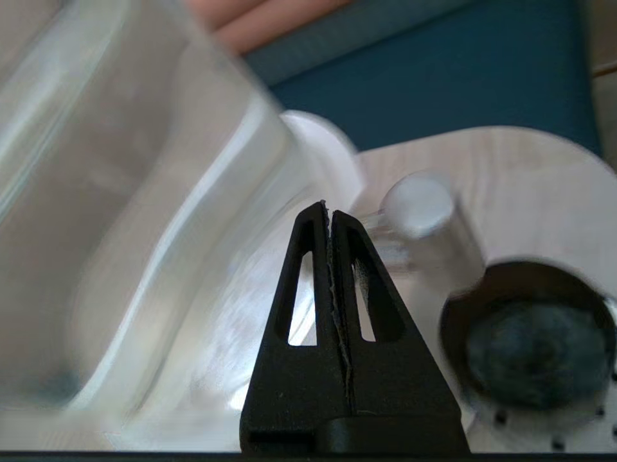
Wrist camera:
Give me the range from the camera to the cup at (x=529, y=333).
That's 20.9 cm.
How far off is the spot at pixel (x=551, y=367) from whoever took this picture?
Around 19.6 cm.
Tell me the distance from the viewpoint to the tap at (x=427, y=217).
13.4 cm or so.
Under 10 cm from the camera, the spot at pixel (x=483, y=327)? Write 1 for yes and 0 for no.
0
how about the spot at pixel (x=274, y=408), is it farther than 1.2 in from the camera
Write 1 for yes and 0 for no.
1
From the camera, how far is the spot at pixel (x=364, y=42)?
Maybe 107.5 cm.
